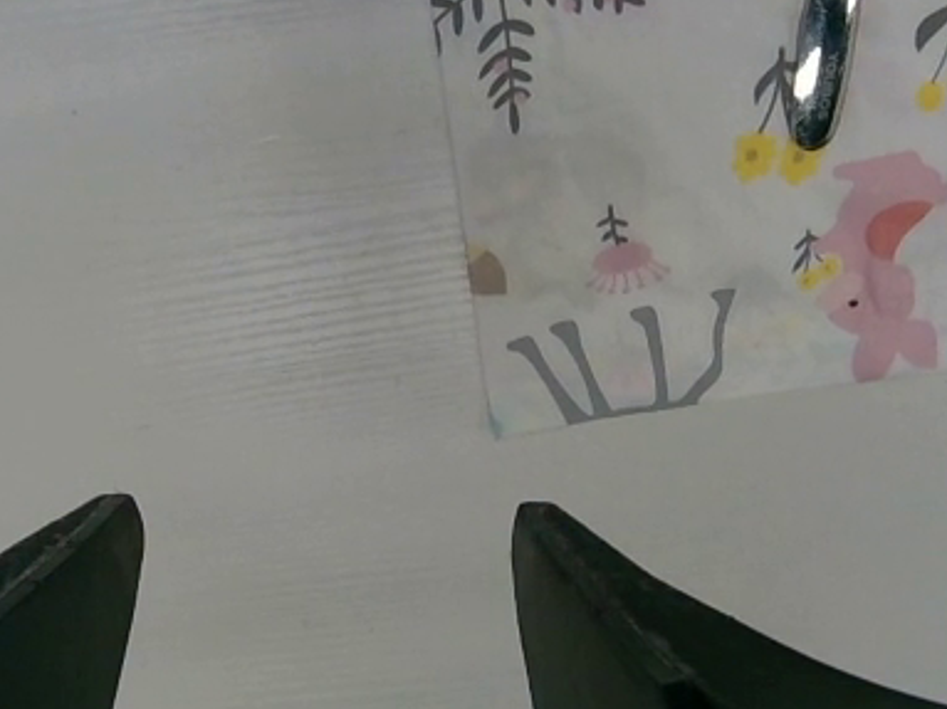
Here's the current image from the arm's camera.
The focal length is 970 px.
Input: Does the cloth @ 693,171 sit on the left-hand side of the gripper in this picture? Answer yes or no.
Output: no
